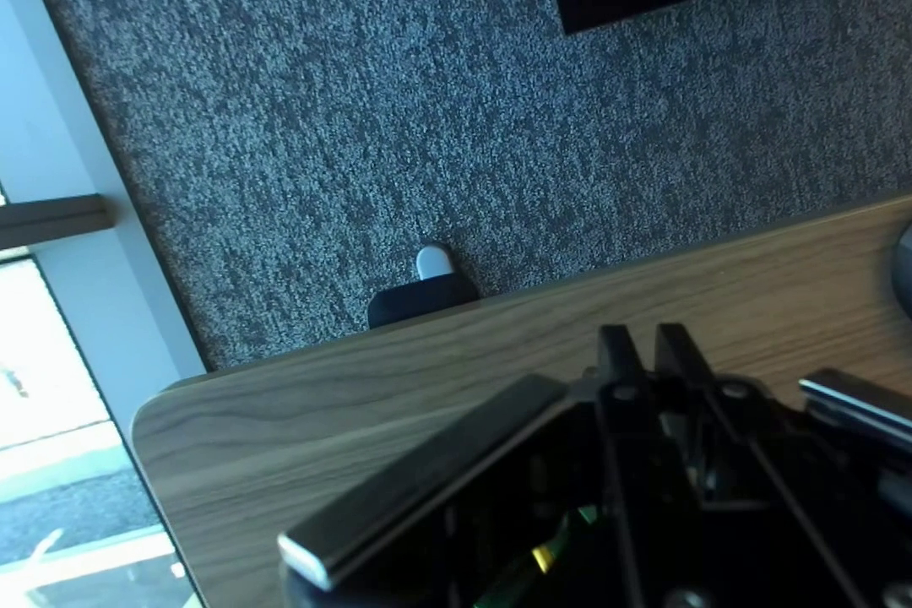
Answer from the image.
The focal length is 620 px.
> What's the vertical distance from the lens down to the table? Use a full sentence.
The lens's height over the table is 0.326 metres.
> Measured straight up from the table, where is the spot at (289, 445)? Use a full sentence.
Measured up from the table, the spot at (289, 445) is at 0.000 metres.
